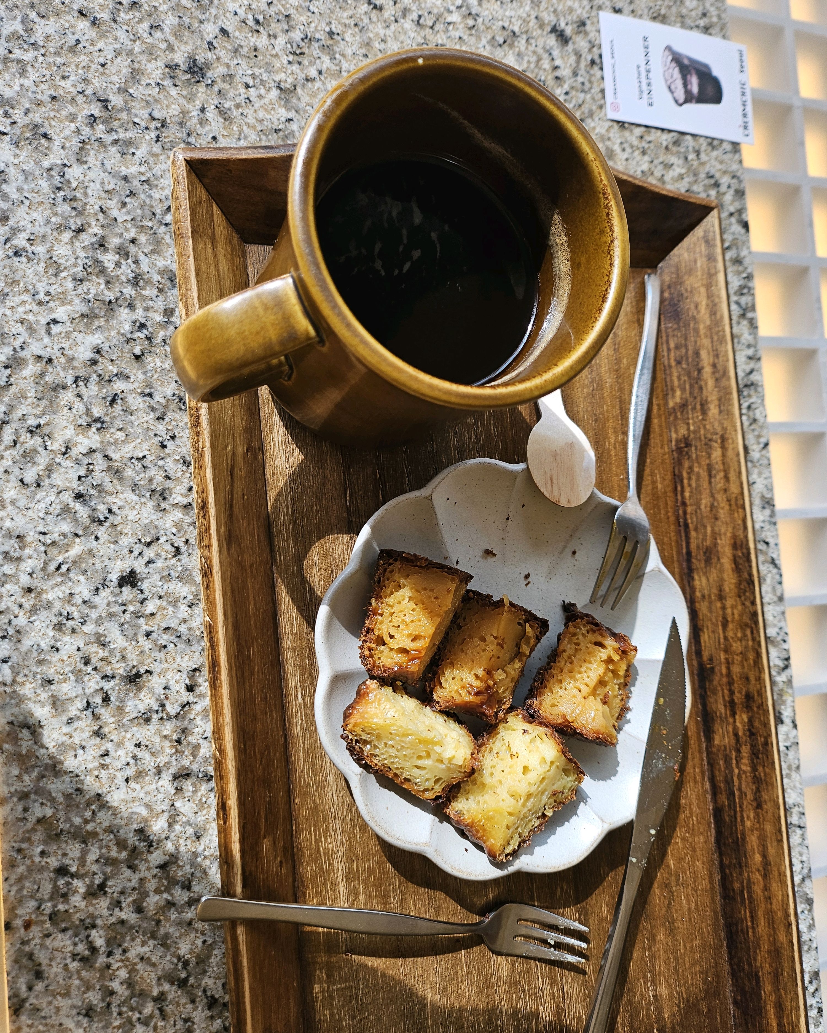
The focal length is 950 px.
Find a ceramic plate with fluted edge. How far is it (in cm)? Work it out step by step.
Pixel: (536, 584)
Endpoints: (492, 460), (508, 872)
Apparent size = √((508 - 492)² + (872 - 460)²) = 412 px
Physical size ≈ 16.7 cm
Distance from the camera = focal length × physical size / apparent size = 950 × 16.7 / 412 = 38.5 cm
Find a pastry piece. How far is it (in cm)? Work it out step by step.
Pixel: (514, 785)
Endpoints: (478, 842), (550, 728)
Apparent size = √((550 - 478)² + (842 - 728)²) = 135 px
Physical size ≈ 5.2 cm
Distance from the camera = focal length × physical size / apparent size = 950 × 5.2 / 135 = 36.6 cm
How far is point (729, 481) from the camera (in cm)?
42.2
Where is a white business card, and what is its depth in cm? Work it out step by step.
Pixel: (675, 78)
Endpoints: (601, 46), (752, 113)
Apparent size = √((752 - 601)² + (113 - 46)²) = 165 px
Physical size ≈ 8.5 cm
Distance from the camera = focal length × physical size / apparent size = 950 × 8.5 / 165 = 48.9 cm
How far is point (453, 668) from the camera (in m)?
0.373
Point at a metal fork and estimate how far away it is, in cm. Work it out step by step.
Pixel: (492, 928)
Endpoints: (201, 906), (585, 946)
Apparent size = √((585 - 201)² + (946 - 906)²) = 386 px
Physical size ≈ 15.1 cm
Distance from the camera = focal length × physical size / apparent size = 950 × 15.1 / 386 = 37.2 cm
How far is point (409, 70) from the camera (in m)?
0.303
